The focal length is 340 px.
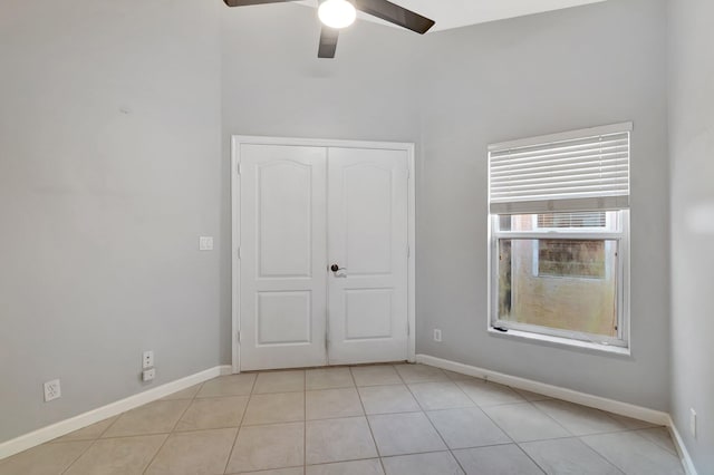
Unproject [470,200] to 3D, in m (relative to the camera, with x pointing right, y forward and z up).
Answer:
(0.99, 2.96, 0.33)

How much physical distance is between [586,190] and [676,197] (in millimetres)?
512

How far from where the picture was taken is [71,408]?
2170 millimetres

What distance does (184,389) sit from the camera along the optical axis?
274 centimetres

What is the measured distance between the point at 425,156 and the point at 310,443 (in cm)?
251

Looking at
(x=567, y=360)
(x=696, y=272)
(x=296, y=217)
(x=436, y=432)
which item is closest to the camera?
(x=696, y=272)

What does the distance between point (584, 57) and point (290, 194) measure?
2.51 meters

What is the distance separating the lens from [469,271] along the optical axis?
2979 millimetres

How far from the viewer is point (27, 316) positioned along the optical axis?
6.53 ft

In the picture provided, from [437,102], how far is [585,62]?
1.13 m

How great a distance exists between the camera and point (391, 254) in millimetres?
3268

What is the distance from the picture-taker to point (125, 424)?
7.34 feet

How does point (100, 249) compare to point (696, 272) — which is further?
point (100, 249)

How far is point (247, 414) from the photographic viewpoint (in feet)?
7.71

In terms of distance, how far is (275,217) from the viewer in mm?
3096

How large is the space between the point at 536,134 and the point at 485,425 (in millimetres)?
2144

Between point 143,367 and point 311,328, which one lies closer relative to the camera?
point 143,367

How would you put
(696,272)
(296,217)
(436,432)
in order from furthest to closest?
(296,217)
(436,432)
(696,272)

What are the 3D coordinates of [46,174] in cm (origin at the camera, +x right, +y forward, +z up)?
(-189, 206, 38)

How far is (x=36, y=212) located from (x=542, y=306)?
355cm

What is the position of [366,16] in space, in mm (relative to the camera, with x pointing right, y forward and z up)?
(88, 3145, 2060)

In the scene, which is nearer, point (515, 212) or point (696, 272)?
point (696, 272)

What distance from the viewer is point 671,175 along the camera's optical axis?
2100 mm
